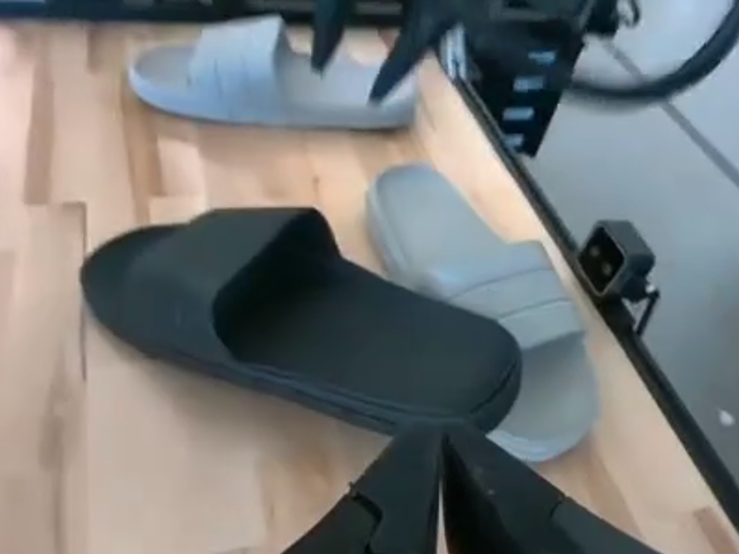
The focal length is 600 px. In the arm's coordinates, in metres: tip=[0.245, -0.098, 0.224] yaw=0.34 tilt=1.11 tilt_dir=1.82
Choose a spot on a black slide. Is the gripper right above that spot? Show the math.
Black slide: pixel (228, 293)
Where the gripper would land: below the picture
Gap right in the picture ≈ -0.077 m
Gap up in the picture ≈ 0.200 m
Picture right, in the arm's axes = (cos(yaw), sin(yaw)) = (cos(0.34), sin(0.34)) = (0.943, 0.333)
Picture up, in the arm's axes = (-sin(yaw), cos(yaw)) = (-0.333, 0.943)
Move = gap right · picture right + gap up · picture up = -0.077 · (0.943, 0.333) + 0.200 · (-0.333, 0.943) = (-0.139, 0.163) m
Target = tip + move = (0.245, -0.098) + (-0.139, 0.163) = (0.106, 0.065) m
Distance to move = √((-0.139)² + 0.163²) = 0.214 m
Lined up (within 0.02 m)? 0.214 ≥ 0.02, so no
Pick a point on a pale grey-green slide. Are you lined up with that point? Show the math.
Pale grey-green slide: pixel (410, 239)
Where the gripper would land: below the picture
Gap right in the picture ≈ 0.046 m
Gap up in the picture ≈ 0.333 m
Picture right, in the arm's axes = (cos(yaw), sin(yaw)) = (cos(0.34), sin(0.34)) = (0.943, 0.333)
Picture up, in the arm's axes = (-sin(yaw), cos(yaw)) = (-0.333, 0.943)
Move = gap right · picture right + gap up · picture up = 0.046 · (0.943, 0.333) + 0.333 · (-0.333, 0.943) = (-0.068, 0.329) m
Target = tip + move = (0.245, -0.098) + (-0.068, 0.329) = (0.177, 0.231) m
Distance to move = √((-0.068)² + 0.329²) = 0.336 m
Lined up (within 0.02 m)? 0.336 ≥ 0.02, so no
